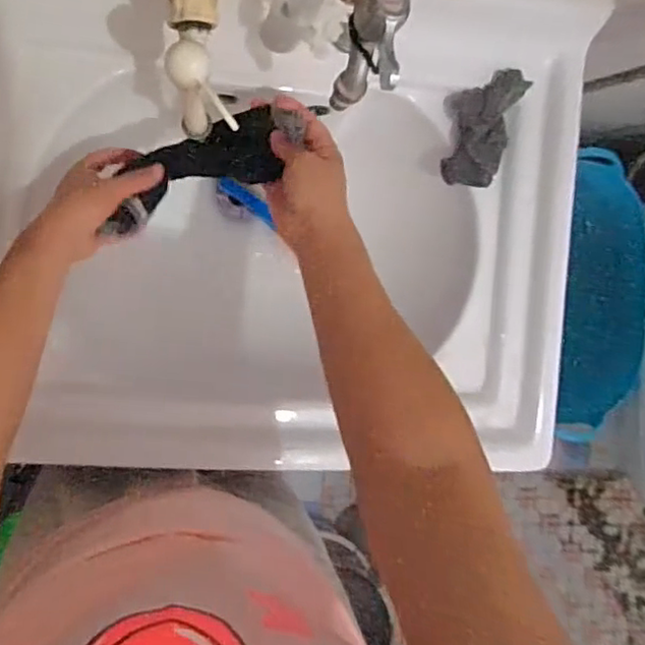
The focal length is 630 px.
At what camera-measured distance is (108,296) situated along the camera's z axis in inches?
24.32

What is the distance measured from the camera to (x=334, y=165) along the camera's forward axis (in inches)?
20.19

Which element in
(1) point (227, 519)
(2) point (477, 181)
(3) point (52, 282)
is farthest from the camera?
(2) point (477, 181)

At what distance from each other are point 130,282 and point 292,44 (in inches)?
11.43

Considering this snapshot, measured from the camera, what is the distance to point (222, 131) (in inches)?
21.62

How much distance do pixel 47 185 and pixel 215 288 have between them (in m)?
0.220

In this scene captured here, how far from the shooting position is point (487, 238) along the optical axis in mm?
663

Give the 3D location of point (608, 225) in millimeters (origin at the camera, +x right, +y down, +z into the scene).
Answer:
(547, -207, 1314)

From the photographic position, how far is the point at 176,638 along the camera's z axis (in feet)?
0.995

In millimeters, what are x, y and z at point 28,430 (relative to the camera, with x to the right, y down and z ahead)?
(-260, 91, 538)

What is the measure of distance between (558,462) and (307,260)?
1.387m

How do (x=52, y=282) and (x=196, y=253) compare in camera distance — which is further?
(x=196, y=253)

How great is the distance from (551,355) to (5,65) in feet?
1.912

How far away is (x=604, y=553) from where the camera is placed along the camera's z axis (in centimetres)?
182.9

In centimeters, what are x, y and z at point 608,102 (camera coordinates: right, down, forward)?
(52.7, -42.7, 122.3)

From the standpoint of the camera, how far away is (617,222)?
129.4cm

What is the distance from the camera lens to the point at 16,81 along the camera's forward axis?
0.489 metres

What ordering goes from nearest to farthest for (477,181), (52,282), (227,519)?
(52,282) < (227,519) < (477,181)

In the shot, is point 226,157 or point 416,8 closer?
point 226,157

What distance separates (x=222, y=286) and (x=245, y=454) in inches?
7.11

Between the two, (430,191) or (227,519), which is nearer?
(227,519)

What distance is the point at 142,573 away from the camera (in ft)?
1.305

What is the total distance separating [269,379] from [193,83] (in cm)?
36.9
